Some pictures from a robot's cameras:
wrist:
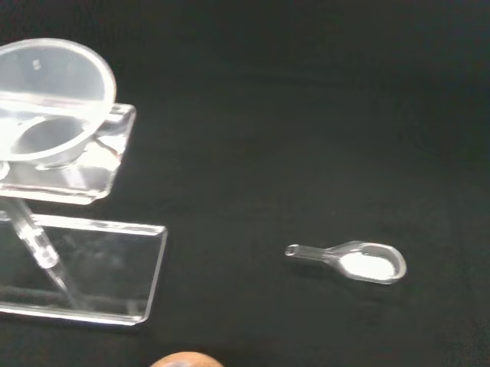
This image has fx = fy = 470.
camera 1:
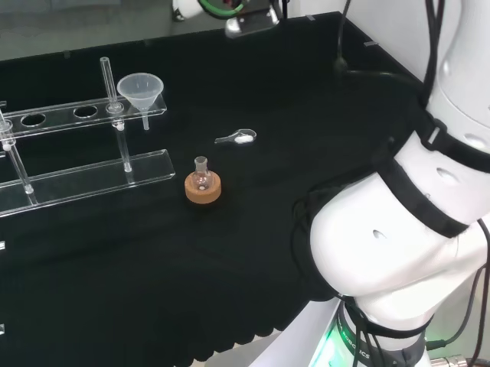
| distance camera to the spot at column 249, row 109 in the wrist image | 56 cm |
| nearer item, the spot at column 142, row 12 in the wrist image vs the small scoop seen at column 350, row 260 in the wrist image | The small scoop seen at column 350, row 260 in the wrist image |
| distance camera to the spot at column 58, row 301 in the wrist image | 41 cm |
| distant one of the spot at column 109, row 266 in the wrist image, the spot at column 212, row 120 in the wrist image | The spot at column 212, row 120 in the wrist image |
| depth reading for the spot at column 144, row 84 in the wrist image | 58 cm |
